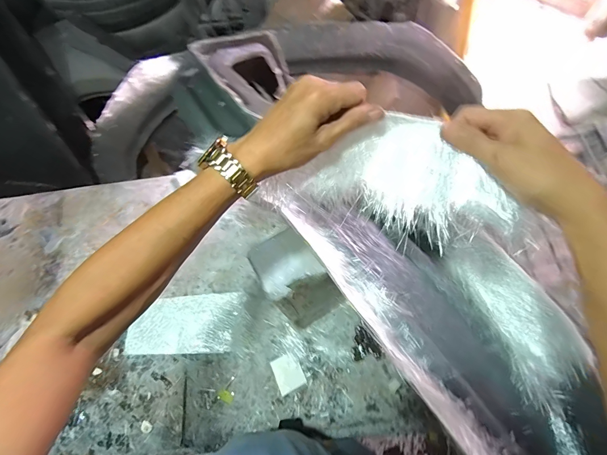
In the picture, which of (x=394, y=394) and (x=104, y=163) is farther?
(x=104, y=163)

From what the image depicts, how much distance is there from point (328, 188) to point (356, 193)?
3.7cm

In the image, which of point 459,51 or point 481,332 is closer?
point 481,332

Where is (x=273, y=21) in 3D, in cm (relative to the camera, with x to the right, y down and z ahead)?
(-11.7, -80.3, 127.6)

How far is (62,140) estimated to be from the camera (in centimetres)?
142.0

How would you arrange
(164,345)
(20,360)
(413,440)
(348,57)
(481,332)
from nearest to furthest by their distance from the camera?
(20,360) → (481,332) → (164,345) → (413,440) → (348,57)

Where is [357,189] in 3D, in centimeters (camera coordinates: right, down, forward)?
(6.0, -4.3, 36.5)

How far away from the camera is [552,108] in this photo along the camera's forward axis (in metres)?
1.84

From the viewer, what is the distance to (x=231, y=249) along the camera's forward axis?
80.2 cm

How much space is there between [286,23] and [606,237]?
1.35 m

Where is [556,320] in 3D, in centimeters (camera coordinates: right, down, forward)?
(32.1, 11.8, 41.6)

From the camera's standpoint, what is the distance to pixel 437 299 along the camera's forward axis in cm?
45.6

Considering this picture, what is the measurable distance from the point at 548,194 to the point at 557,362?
269mm

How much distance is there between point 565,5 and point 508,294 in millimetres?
2354

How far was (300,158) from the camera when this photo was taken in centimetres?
30.1

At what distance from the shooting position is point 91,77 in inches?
54.57

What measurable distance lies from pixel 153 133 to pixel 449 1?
1398 millimetres

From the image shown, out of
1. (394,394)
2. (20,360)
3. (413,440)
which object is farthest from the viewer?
(413,440)

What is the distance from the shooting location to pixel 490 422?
14.61 inches

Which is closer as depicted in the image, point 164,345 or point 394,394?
point 394,394

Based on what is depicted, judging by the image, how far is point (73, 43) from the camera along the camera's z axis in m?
1.28

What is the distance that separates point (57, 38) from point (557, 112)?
2.39 metres

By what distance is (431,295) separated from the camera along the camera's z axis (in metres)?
0.46
